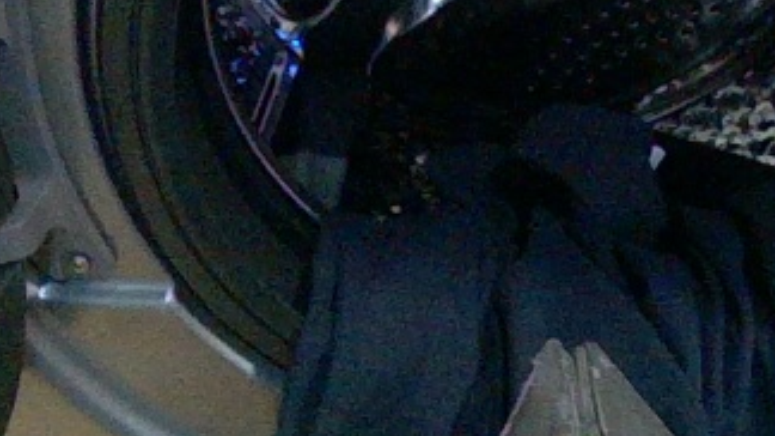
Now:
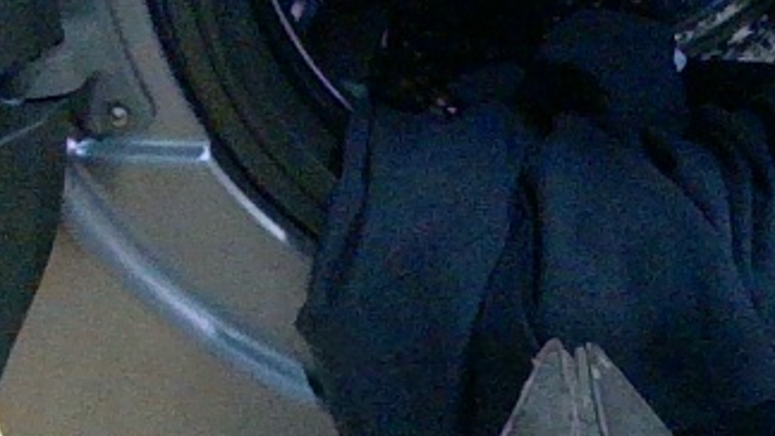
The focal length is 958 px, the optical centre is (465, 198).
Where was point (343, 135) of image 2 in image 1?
[309, 266]
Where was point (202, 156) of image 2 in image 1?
[165, 299]
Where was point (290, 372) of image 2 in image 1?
out of view
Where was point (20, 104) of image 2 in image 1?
out of view
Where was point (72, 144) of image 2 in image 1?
[34, 289]
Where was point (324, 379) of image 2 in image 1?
out of view
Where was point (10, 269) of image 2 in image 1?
out of view
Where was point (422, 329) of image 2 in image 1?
out of view
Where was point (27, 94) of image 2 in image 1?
out of view
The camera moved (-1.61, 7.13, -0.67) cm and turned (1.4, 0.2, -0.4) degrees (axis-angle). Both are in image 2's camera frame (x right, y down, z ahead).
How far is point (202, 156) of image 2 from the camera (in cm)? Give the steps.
In image 1: (165, 299)
Lens distortion: small
With the camera's turn undone = (165, 299) rotated by (-1.4, -0.2, 0.4) degrees = (160, 321)
Parallax in y = 321 − 156 = 165 px
Pixels from centre = 321 − 198 = 123 px
Depth = (focal length × move down − pixels from centre × move ahead) ÷ parallax = (958 × 7.13 − 123 × (-0.67)) ÷ 165 = (6830.54 − (-82.41)) ÷ 165 = 6912.95 ÷ 165 = 41.9 cm
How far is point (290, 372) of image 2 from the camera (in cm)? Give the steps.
In image 1: out of view, so can't triangulate
Depth by eye ≈ 48.7 cm
